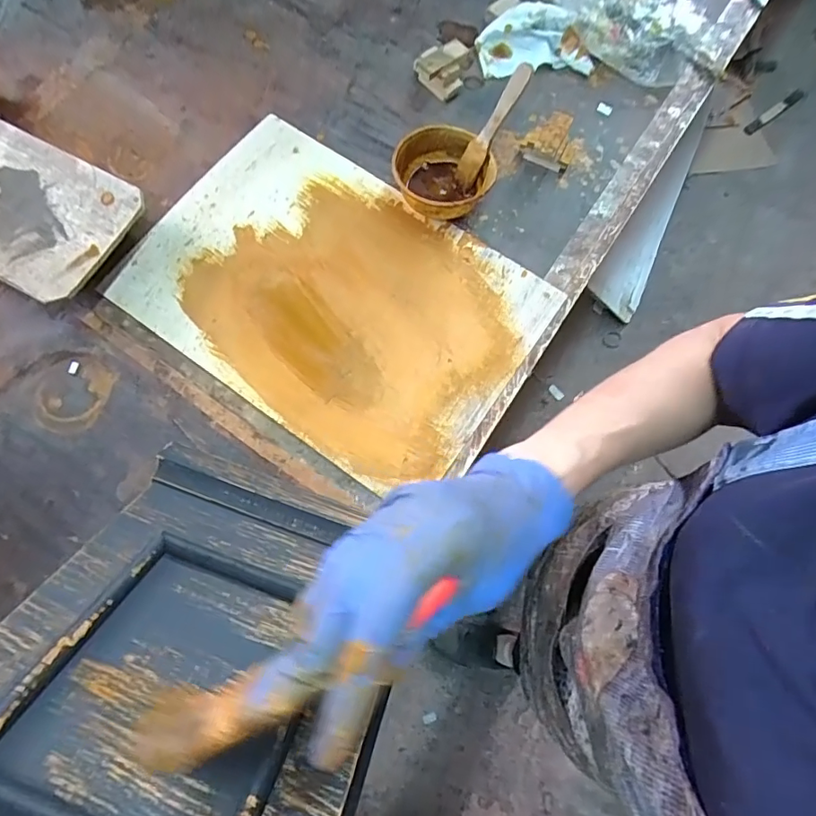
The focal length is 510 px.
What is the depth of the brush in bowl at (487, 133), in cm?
57.7
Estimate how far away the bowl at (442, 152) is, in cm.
61.1
